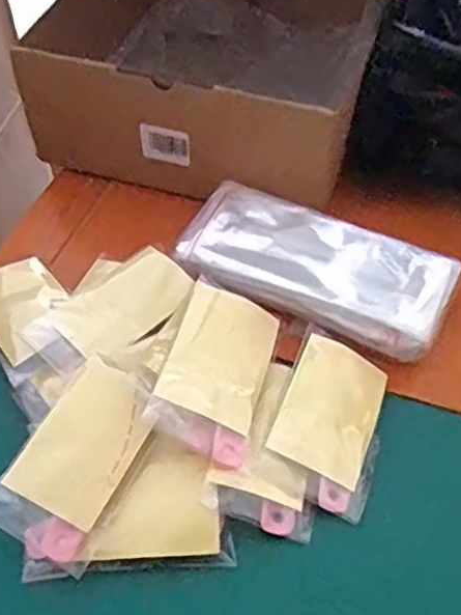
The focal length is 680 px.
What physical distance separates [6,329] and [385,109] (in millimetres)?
331

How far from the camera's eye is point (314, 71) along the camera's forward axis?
70.2 cm

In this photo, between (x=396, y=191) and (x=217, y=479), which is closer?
(x=217, y=479)

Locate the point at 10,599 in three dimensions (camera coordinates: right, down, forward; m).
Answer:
(-0.124, 0.165, 0.366)

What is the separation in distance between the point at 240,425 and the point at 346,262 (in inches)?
6.23

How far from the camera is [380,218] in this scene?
56.0 centimetres

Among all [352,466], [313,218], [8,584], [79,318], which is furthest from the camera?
[313,218]

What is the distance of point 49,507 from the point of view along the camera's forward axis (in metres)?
0.370

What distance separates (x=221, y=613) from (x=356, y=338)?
0.645 feet

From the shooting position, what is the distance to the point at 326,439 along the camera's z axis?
41.5 cm

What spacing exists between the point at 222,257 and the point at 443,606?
263 mm

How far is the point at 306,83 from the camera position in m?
0.711

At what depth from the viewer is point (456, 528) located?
39.7cm

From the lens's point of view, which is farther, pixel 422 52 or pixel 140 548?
pixel 422 52

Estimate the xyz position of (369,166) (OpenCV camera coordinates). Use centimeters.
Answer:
(11.1, -11.1, 55.7)

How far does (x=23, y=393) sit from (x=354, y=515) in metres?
0.221

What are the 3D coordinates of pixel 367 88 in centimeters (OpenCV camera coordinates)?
(10.5, -16.6, 54.2)

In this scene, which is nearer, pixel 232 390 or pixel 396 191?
pixel 232 390

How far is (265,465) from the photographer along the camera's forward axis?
1.291 feet

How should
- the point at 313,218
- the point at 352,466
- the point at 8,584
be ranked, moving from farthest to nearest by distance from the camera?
1. the point at 313,218
2. the point at 352,466
3. the point at 8,584

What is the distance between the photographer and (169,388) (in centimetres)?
39.0

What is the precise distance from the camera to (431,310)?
46.5 centimetres

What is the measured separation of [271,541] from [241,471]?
0.044 m
